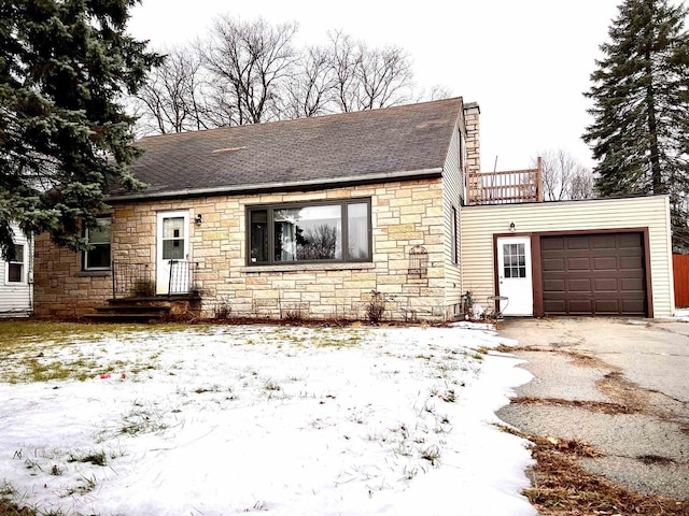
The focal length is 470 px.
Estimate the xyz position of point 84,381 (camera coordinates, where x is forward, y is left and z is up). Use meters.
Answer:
(3.65, 2.03, -0.96)

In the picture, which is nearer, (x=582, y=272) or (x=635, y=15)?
(x=582, y=272)

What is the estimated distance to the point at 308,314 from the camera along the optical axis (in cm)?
953

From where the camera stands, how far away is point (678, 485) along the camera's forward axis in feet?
6.30

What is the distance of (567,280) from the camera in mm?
11203

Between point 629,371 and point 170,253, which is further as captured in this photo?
point 170,253

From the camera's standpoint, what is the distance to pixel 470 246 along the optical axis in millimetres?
11898

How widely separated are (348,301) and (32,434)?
7145 mm

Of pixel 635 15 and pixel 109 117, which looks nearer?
pixel 109 117

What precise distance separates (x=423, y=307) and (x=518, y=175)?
19.5ft

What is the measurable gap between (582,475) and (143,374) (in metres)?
3.28

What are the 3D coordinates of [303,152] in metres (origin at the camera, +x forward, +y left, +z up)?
(11.09, 0.98, 2.52)

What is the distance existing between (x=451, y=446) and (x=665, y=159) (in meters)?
23.0

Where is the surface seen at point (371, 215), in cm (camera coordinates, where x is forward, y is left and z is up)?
(936, -55, 85)

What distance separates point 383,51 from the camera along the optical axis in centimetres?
2559

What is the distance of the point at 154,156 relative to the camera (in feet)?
43.0

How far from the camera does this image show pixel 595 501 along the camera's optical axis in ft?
5.77

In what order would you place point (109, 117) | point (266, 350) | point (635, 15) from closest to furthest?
point (266, 350)
point (109, 117)
point (635, 15)

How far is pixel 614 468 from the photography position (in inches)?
83.0

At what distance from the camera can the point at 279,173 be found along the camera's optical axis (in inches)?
399

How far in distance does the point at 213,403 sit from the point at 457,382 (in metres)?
1.84

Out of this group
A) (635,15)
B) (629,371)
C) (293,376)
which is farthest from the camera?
(635,15)

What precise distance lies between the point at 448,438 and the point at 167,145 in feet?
44.5
